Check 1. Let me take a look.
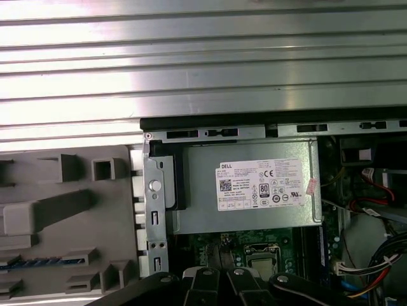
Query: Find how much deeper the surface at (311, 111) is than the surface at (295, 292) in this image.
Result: Roughly 0.124 m.
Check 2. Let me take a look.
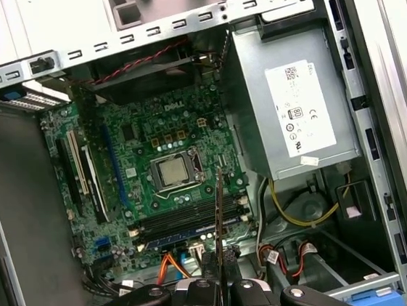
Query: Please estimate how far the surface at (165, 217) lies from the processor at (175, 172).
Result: Straight line: 0.062 m.
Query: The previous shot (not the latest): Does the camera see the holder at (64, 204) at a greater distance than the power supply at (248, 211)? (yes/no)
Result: yes
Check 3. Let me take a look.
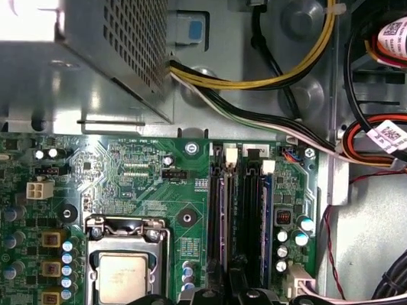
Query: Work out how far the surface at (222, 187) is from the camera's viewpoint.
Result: Its depth is about 0.175 m.
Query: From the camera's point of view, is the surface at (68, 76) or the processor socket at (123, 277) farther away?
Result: That would be the processor socket at (123, 277).
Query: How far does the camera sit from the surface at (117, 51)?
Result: The surface at (117, 51) sits about 0.077 m away.
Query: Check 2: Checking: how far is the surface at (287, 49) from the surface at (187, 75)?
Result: Roughly 0.107 m in a straight line.
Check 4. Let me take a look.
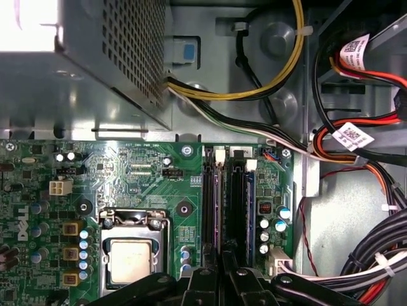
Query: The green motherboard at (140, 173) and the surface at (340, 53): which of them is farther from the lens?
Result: The green motherboard at (140, 173), I'd say.
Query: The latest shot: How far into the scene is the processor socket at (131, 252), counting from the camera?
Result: Around 0.180 m.
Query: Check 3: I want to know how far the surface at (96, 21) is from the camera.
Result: 0.062 m.
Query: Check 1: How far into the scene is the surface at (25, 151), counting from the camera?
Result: Roughly 0.375 m.
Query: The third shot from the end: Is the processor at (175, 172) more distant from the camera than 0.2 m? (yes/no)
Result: yes
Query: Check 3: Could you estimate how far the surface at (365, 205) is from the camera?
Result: 0.199 m.
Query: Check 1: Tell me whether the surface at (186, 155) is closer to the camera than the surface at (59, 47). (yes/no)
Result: yes
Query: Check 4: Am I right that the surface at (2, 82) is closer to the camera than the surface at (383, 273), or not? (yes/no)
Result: yes
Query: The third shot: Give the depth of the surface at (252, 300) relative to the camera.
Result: It's roughly 0.105 m from the lens.
